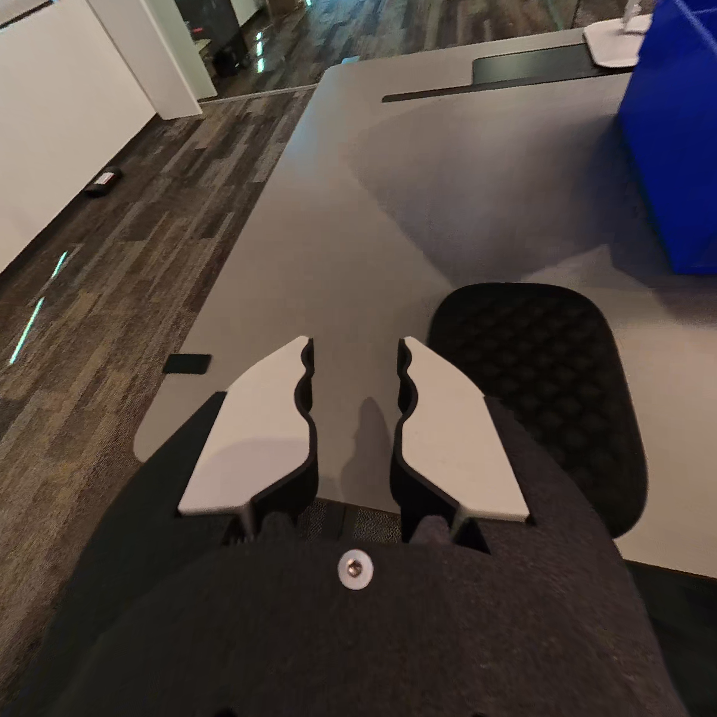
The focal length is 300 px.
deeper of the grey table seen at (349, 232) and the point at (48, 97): the point at (48, 97)
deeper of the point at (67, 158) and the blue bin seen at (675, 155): the point at (67, 158)
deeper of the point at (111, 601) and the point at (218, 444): the point at (218, 444)
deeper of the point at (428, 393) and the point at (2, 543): the point at (2, 543)
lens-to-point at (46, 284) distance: 66.8 inches
